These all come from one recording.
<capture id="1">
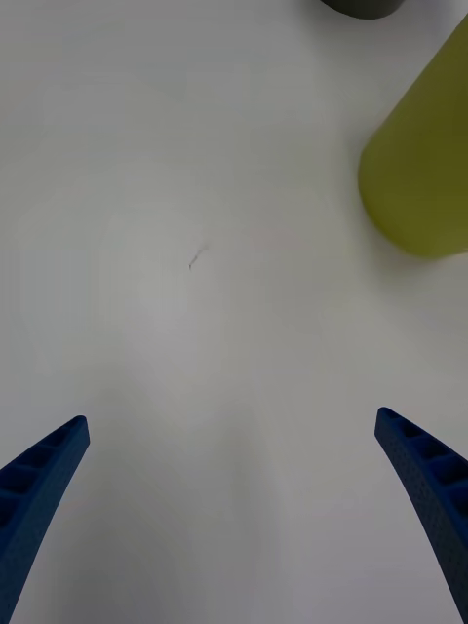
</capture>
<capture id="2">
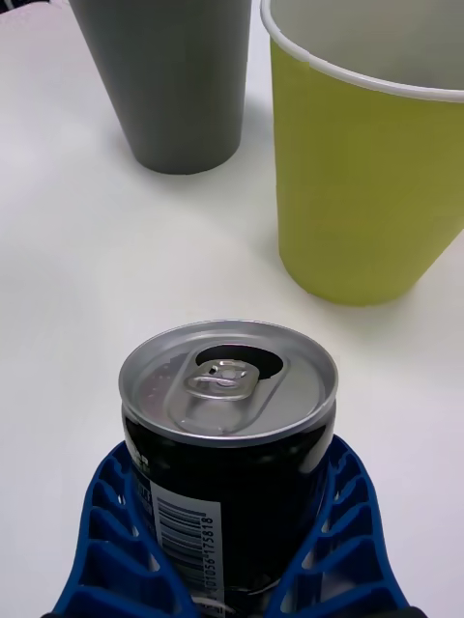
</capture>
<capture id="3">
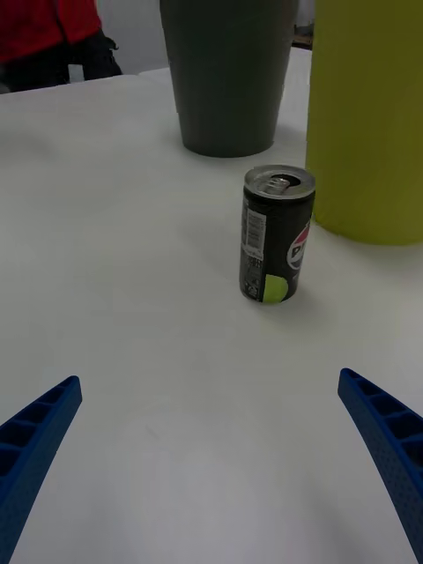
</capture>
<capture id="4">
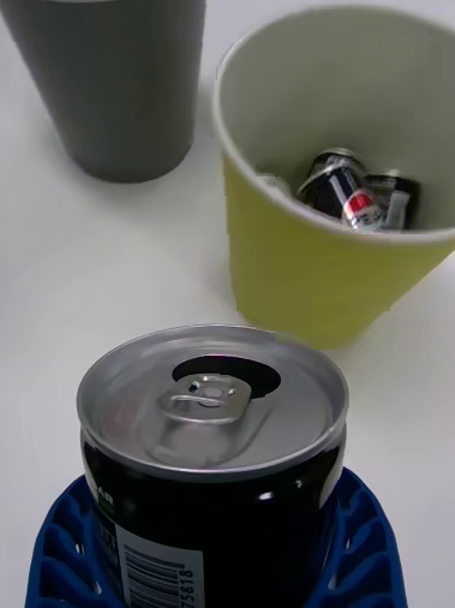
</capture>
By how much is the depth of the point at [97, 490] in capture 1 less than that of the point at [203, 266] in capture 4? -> 221 mm.
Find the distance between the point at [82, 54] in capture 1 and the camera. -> 337 mm.
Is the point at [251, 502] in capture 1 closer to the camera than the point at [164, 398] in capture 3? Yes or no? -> No.
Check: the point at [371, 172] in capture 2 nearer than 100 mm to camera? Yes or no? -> No.
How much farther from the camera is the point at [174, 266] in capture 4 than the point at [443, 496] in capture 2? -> 215 mm.
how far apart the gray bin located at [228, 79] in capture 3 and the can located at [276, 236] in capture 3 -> 317 mm.
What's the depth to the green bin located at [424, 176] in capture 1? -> 309 mm.
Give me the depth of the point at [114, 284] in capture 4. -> 487 mm.
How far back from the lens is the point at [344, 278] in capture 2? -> 345 mm.
